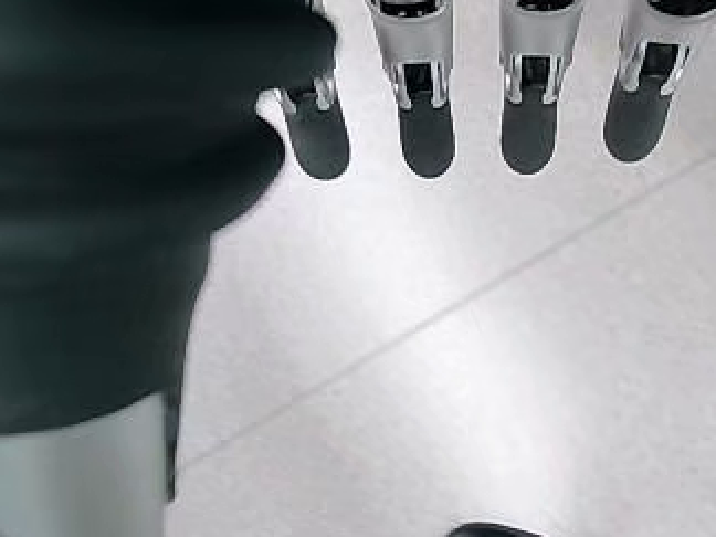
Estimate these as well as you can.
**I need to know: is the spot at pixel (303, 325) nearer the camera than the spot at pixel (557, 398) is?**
No.

